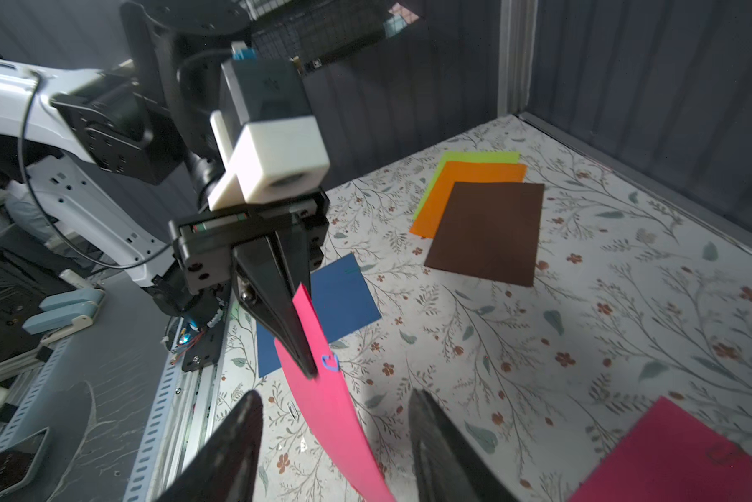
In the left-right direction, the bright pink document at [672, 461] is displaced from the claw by 0.286 meters to the right.
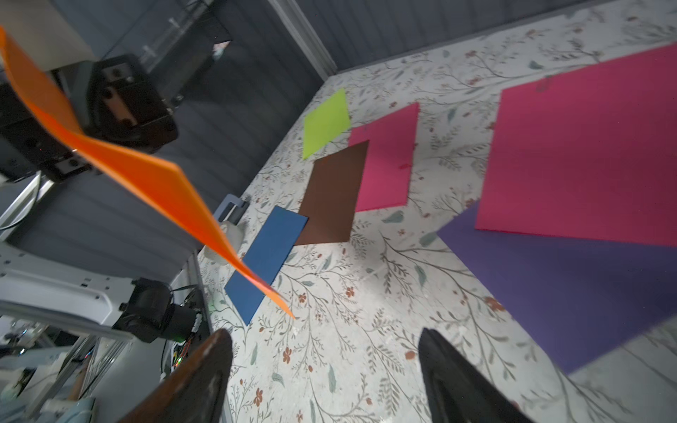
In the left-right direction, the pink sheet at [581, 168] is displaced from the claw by 0.240 meters to the right.
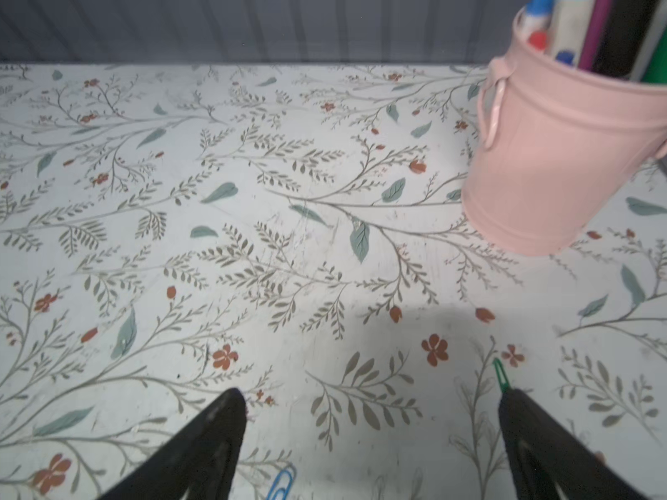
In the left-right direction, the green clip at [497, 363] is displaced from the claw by 0.071 meters to the right.
